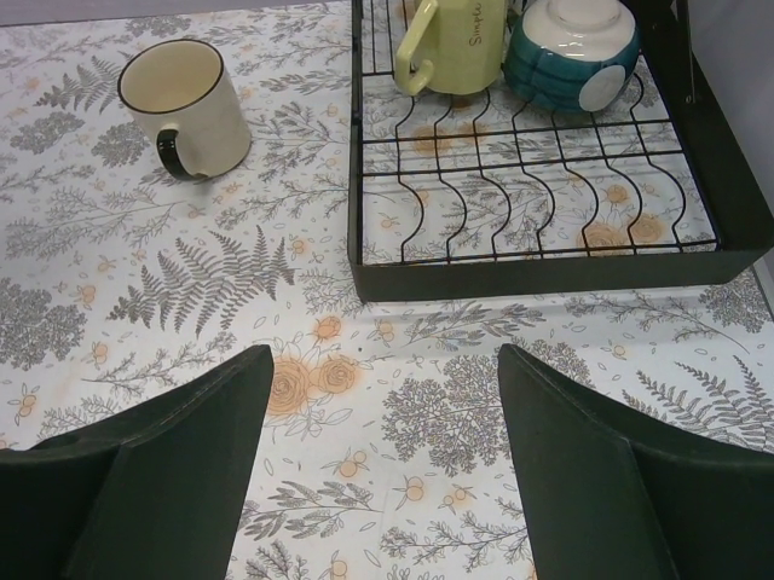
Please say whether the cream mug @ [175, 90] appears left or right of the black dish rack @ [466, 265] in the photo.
left
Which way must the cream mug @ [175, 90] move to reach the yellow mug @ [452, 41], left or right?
right
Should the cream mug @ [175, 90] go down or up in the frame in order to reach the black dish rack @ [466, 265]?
down
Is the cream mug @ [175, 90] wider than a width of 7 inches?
no
